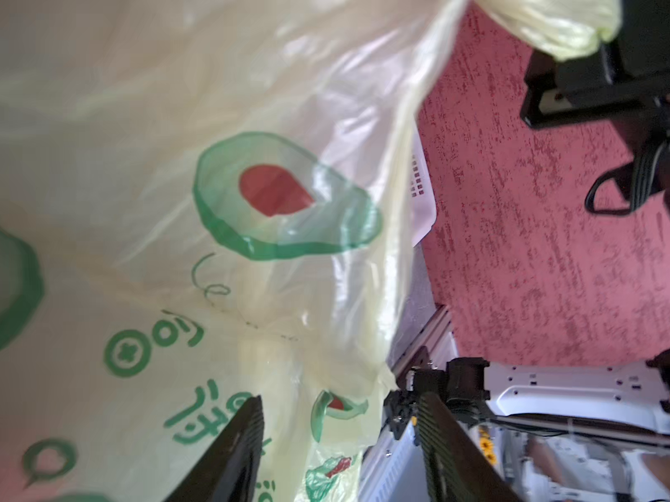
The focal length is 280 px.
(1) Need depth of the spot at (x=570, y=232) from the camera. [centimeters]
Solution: 60.8 cm
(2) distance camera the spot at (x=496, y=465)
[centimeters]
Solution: 82.6 cm
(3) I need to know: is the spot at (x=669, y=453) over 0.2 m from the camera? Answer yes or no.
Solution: yes
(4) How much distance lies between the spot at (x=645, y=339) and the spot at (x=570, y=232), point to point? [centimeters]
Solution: 24.6 cm
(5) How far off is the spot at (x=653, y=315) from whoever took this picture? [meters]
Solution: 0.555 m
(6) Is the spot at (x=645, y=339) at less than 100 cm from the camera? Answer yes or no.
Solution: yes
